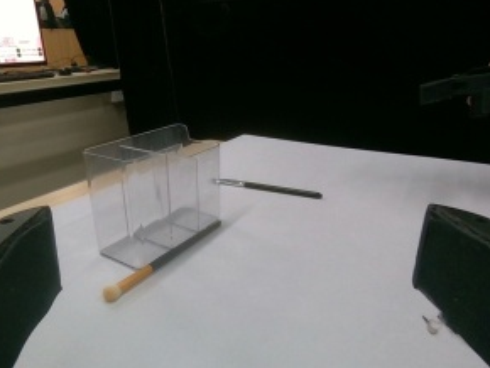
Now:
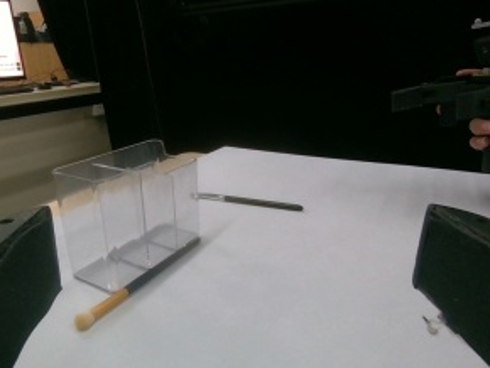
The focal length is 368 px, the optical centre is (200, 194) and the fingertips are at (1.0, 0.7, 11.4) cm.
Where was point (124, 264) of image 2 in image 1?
[148, 243]
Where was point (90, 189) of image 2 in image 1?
[119, 169]
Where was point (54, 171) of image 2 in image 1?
[84, 151]
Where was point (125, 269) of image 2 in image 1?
[149, 247]
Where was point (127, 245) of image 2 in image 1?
[152, 225]
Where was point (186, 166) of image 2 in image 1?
[210, 150]
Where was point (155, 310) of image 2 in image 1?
[177, 287]
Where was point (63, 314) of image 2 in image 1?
[91, 287]
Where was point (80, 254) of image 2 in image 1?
[106, 232]
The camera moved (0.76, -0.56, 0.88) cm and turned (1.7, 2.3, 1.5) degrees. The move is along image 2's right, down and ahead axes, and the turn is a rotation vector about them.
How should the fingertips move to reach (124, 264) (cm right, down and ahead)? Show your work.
Same point in image 1: (148, 243)
Lens distortion: small, but there's too little parallax to triangulate reliably
Depth by eye ≈ 30.4 cm
Right of the camera = (x − centre x) × depth / focal length = (124 − 200) × 30.4 / 368 = -6.3 cm
Down from the camera = (y − centre y) × depth / focal length = (264 − 194) × 30.4 / 368 = 5.8 cm
Offset = (right, down, depth) − fingertips = (-6.3, 5.8, 30.4) − (1.0, 0.7, 11.4) = (-7.3, 5.1, 19.0) cm
Between the fingers? no
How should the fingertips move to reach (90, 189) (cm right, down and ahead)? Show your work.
Same point in image 1: (119, 169)
Lens distortion: small
Without the rotation = (119, 169) rotated by (-1.7, -2.3, -1.5) degrees = (103, 182)
Shift in x = 103 − 90 = 13 px
Pixels from centre = 103 − 200 = -97 px
Depth = (focal length × move right − pixels from centre × move ahead) / shift = (368 × 0.76 − (-97) × 0.88) / 13 = (279.68 − (-85.36)) / 13 = 365.04 / 13 = 28.1 cm
Right of the camera = (x − centre x) × depth / focal length = (90 − 200) × 28.1 / 368 = -8.4 cm
Down from the camera = (y − centre y) × depth / focal length = (189 − 194) × 28.1 / 368 = -0.4 cm
Offset = (right, down, depth) − fingertips = (-8.4, -0.4, 28.1) − (1.0, 0.7, 11.4) = (-9.4, -1.1, 16.7) cm
Between the fingers? no
